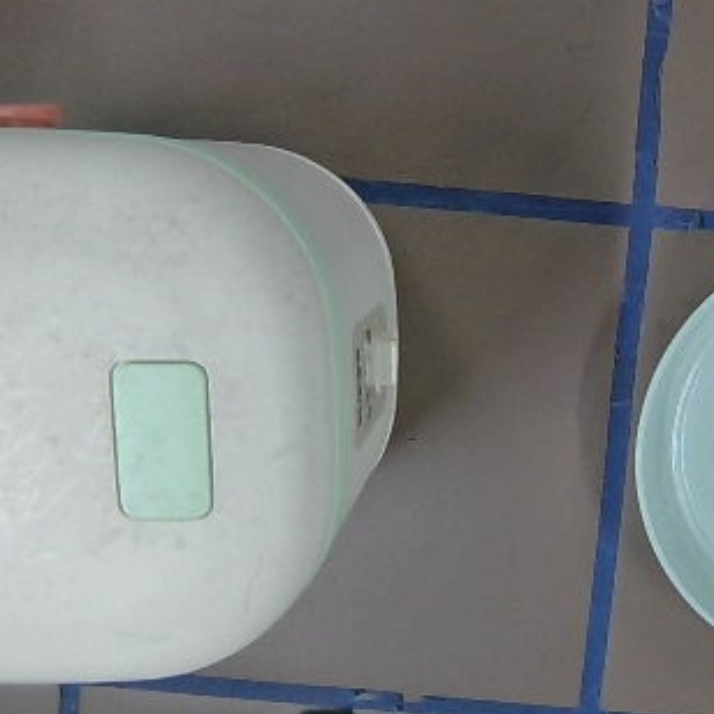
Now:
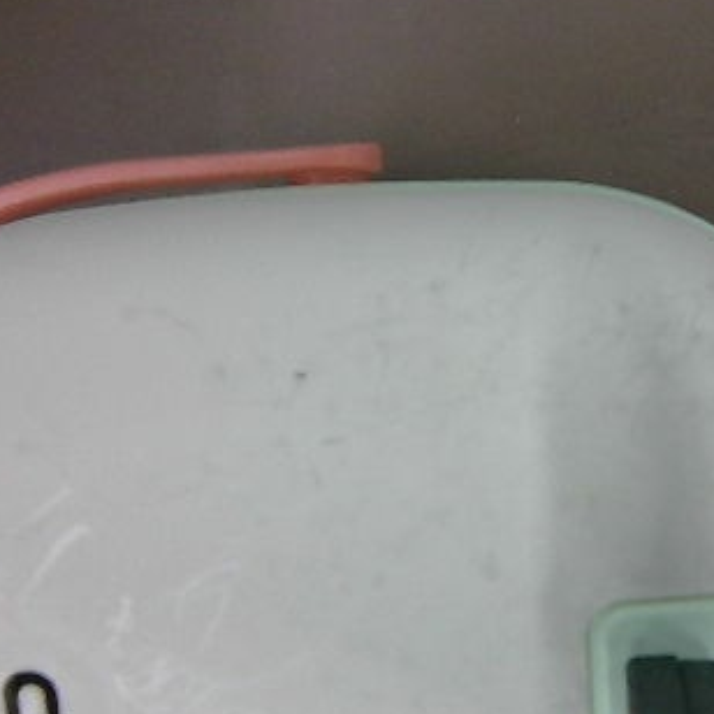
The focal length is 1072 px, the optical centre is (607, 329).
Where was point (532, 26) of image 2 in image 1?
[260, 24]
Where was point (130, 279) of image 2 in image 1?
out of view
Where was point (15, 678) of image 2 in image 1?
out of view
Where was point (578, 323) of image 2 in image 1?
[109, 210]
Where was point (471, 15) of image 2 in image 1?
[218, 12]
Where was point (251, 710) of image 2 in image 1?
out of view
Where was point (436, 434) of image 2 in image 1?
[30, 263]
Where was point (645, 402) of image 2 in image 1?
[142, 254]
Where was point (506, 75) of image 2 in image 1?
[241, 57]
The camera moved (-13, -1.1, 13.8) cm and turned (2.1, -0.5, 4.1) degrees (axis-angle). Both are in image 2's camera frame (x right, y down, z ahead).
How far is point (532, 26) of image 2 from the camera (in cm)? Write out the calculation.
Same point in image 1: (260, 24)
Lens distortion: small
With the camera's turn undone = (260, 24) rotated by (-2.1, 0.5, -4.1) degrees = (254, 92)
Shift in x = 254 - 532 = -278 px
Pixels from centre = 254 - 607 = -353 px
Depth = (focal length · move right - pixels from centre · move ahead) / shift = (1072 · (-13) - (-353) · 13.8) / (-278) = (-13936 - (-4871.4)) / (-278) = -9064.6 / (-278) = 32.6 cm
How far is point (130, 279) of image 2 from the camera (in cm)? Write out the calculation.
Same point in image 1: out of view, so can't triangulate
Depth ≈ 15.6 cm
